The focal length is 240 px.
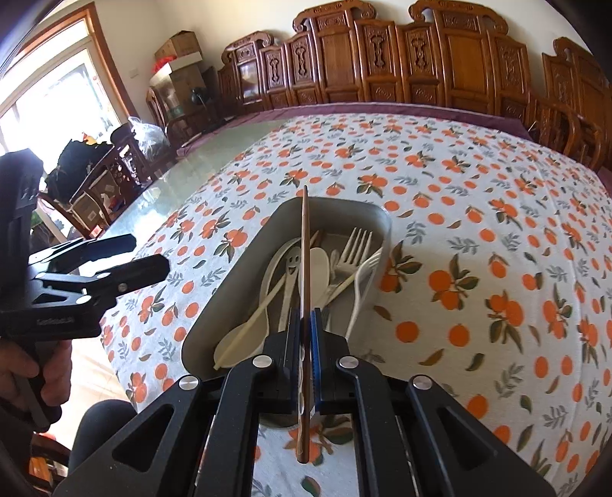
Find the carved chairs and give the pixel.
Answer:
[383,57]

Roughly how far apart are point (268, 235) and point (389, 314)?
0.144 meters

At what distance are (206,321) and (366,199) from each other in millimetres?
252

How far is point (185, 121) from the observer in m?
1.416

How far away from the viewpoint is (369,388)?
0.201 feet

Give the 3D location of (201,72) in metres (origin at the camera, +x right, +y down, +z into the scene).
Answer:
(-0.904, -1.542, 1.476)

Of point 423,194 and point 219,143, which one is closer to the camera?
point 423,194

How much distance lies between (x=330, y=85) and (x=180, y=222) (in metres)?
1.216

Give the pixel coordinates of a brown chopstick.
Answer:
[304,245]

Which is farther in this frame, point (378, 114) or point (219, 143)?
point (219, 143)

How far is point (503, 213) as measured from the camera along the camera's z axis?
0.234m

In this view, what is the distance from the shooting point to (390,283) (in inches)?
8.61

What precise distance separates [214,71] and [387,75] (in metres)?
1.426

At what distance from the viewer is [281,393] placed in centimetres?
6.5

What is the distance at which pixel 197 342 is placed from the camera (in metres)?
0.174

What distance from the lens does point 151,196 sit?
1.966ft

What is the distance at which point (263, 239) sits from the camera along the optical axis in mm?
238

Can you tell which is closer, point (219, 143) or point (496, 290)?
point (496, 290)

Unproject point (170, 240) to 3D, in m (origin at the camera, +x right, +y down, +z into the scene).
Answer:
(-0.247, -0.017, 0.381)
